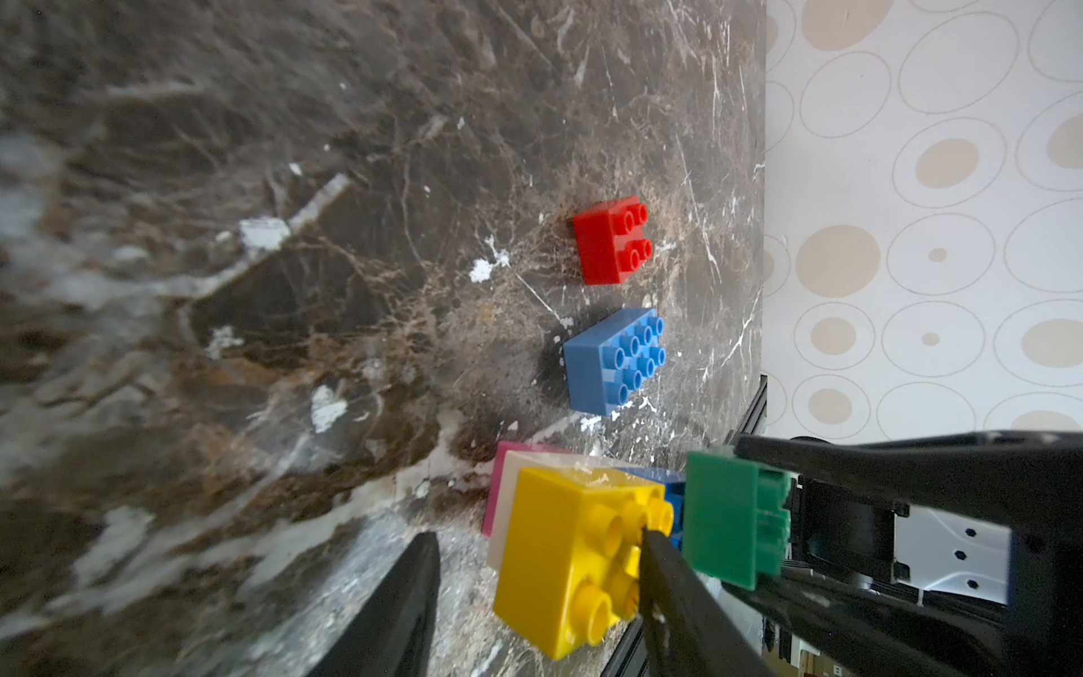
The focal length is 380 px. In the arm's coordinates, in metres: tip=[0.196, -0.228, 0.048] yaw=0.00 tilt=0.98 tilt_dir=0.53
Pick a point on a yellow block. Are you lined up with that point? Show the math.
Yellow block: at (584, 511)
Spot straight below the gripper: (536, 552)
Gap right in the picture ≈ -0.002 m
Gap up in the picture ≈ 0.015 m
Picture right, in the arm's axes = (cos(yaw), sin(yaw)) = (cos(0.00), sin(0.00)) = (1.000, 0.000)
Picture up, in the arm's axes = (-sin(yaw), cos(yaw)) = (0.000, 1.000)
Move = gap right × picture right + gap up × picture up = -0.002 × (1.000, 0.000) + 0.015 × (0.000, 1.000) = (-0.002, 0.015) m
Goal = tip + move = (0.196, -0.228) + (-0.002, 0.015) = (0.194, -0.213) m
Length of the move = √((-0.002)² + 0.015²) = 0.015 m
Lined up (within 0.02 m)? 0.015 < 0.02, so yes
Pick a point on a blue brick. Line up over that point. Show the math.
Blue brick: at (611, 358)
Spot straight below the gripper: (536, 552)
Gap right in the picture ≈ 0.074 m
Gap up in the picture ≈ 0.040 m
Picture right, in the arm's axes = (cos(yaw), sin(yaw)) = (cos(0.00), sin(0.00)) = (1.000, 0.000)
Picture up, in the arm's axes = (-sin(yaw), cos(yaw)) = (0.000, 1.000)
Move = gap right × picture right + gap up × picture up = 0.074 × (1.000, 0.000) + 0.040 × (0.000, 1.000) = (0.074, 0.040) m
Goal = tip + move = (0.196, -0.228) + (0.074, 0.040) = (0.270, -0.188) m
Length of the move = √(0.074² + 0.040²) = 0.084 m
Lined up to begin with (within 0.02 m)? 0.084 ≥ 0.02, so no
